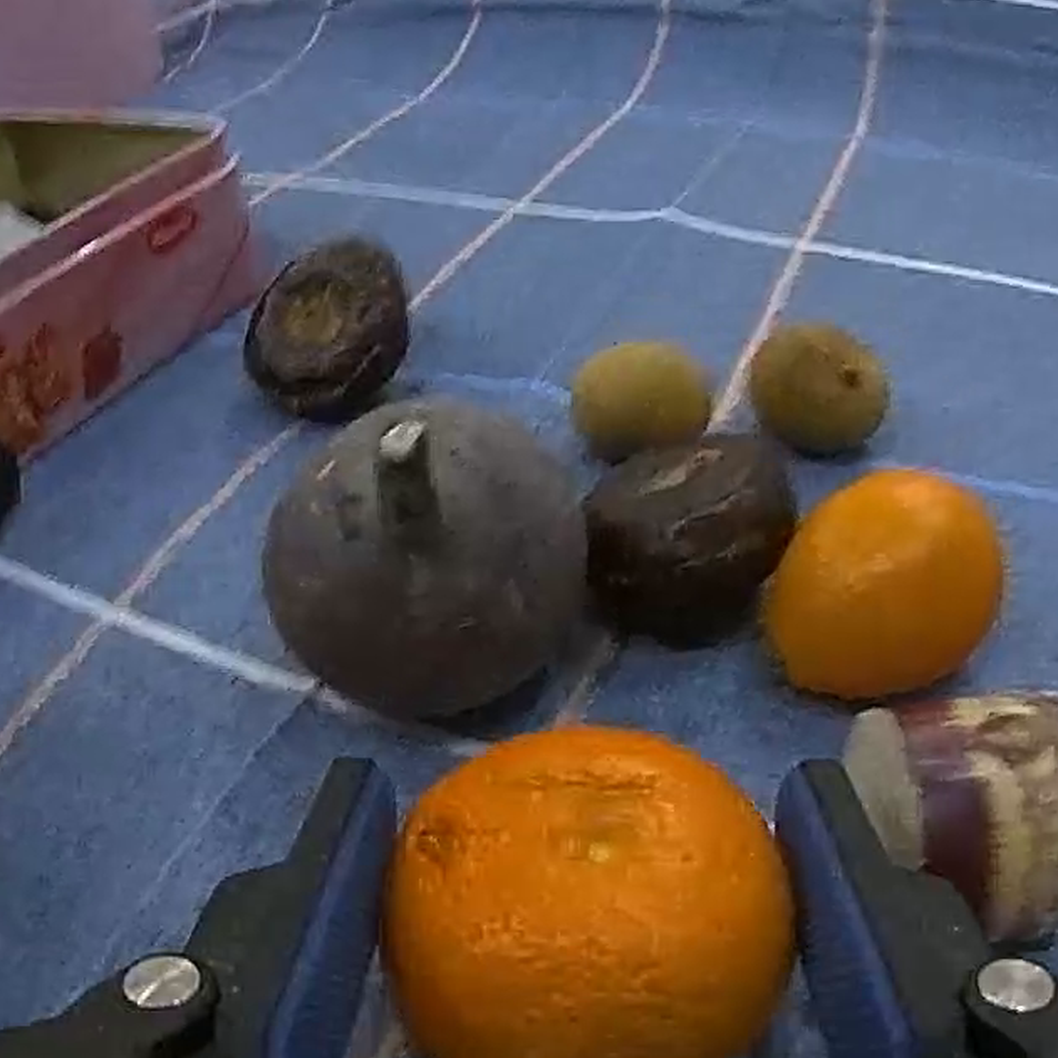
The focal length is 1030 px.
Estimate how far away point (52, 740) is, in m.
0.158
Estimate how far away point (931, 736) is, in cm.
11.7
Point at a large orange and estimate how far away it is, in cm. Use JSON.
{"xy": [589, 896], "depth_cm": 9.6}
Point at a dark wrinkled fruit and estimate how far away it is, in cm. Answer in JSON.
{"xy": [329, 327], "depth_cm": 22.0}
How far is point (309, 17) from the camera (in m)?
0.463
